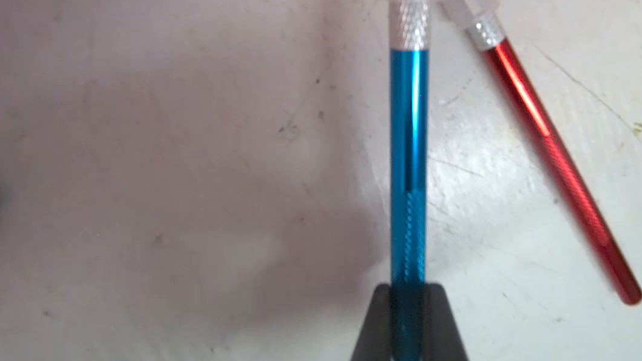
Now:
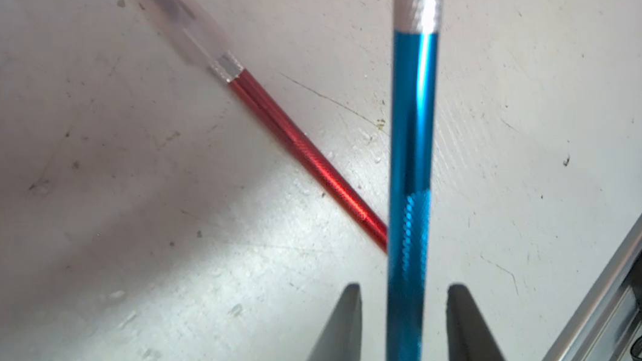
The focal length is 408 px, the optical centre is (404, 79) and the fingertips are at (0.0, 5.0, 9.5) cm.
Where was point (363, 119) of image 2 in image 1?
[618, 118]
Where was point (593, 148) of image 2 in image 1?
out of view
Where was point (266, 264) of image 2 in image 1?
[482, 266]
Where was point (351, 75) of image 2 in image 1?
[614, 60]
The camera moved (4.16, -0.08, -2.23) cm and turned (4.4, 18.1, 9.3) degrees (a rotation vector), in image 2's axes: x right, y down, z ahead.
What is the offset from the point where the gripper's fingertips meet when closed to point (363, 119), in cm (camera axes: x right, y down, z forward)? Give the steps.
In image 1: (618, 118)
Lens distortion: small
Corrected for the turn = (618, 118) rotated by (-4.4, -18.1, -9.3) degrees = (480, 122)
Disparity in x = 480 − 363 = 117 px
Pixels from centre = 480 − 404 = 76 px
Depth = (focal length × move right − pixels from centre × move ahead) ÷ disparity = (408 × 4.16 − 76 × (-2.23)) ÷ 117 = (1697.28 − (-169.48)) ÷ 117 = 1866.76 ÷ 117 = 16.0 cm
Right of the camera = (x − centre x) × depth ÷ focal length = (363 − 404) × 16.0 ÷ 408 = -1.6 cm
Down from the camera = (y − centre y) × depth ÷ focal length = (119 − 79) × 16.0 ÷ 408 = 1.6 cm
From the fingertips = (right, down, depth) − fingertips = (-1.6, 1.6, 16.0) − (0.0, 5.0, 9.5) = (-1.6, -3.4, 6.5) cm
If I closed now, would that point be between the fingertips? no
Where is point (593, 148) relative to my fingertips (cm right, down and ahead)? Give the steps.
In image 1: out of view, so can't triangulate
Depth ≈ 24.2 cm
Right of the camera ≈ 11.3 cm
Down from the camera ≈ 3.9 cm
From the fingertips = (right, down, depth) − fingertips = (11.3, 3.9, 24.2) − (0.0, 5.0, 9.5) = (11.3, -1.1, 14.7) cm
If I closed now, would that point be between the fingertips? no
